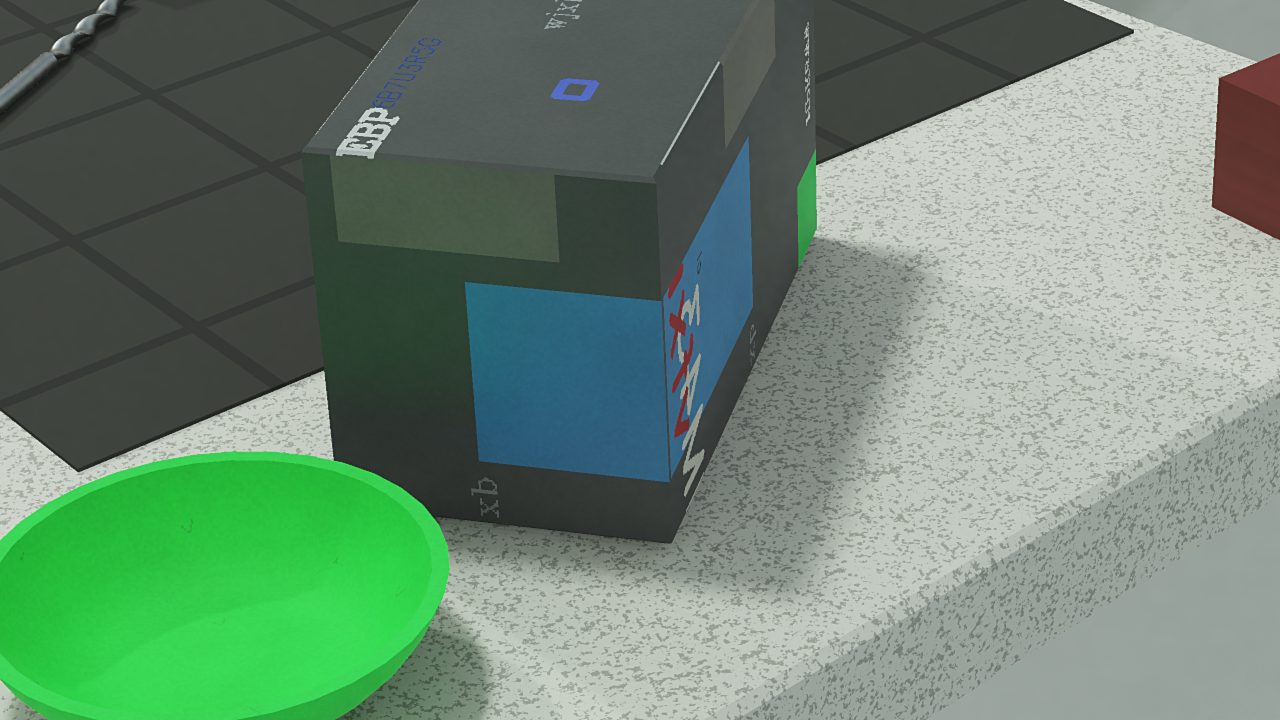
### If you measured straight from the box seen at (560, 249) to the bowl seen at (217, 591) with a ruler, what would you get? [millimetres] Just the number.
86

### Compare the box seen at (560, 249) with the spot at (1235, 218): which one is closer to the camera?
box seen at (560, 249)

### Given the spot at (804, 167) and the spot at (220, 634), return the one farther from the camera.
spot at (804, 167)

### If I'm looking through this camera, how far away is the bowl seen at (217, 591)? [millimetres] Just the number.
569

